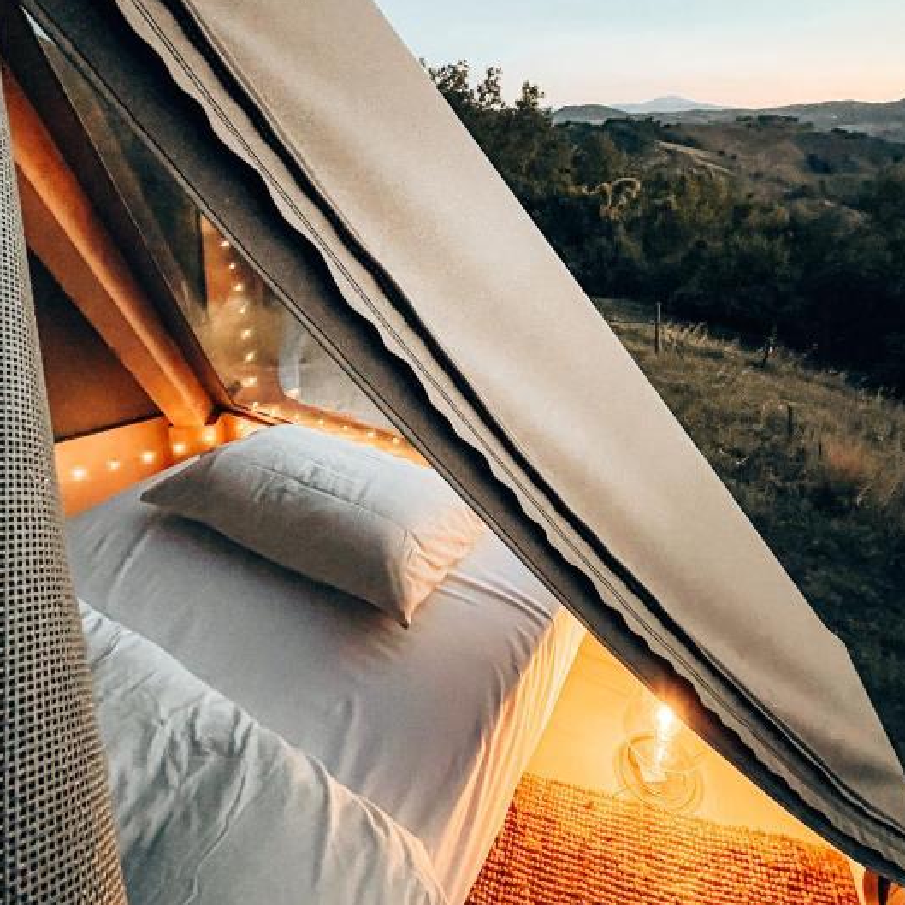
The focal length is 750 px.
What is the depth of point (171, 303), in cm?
175.5
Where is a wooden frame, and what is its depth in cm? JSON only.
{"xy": [94, 267], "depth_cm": 161.8}
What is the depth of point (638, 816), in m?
1.348
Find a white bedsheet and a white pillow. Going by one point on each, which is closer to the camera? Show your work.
White bedsheet: pixel (346, 657), depth ≈ 119.7 cm
White pillow: pixel (331, 514), depth ≈ 133.8 cm
Compare the depths: 119.7 < 133.8
Answer: white bedsheet
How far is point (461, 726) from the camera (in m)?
1.112
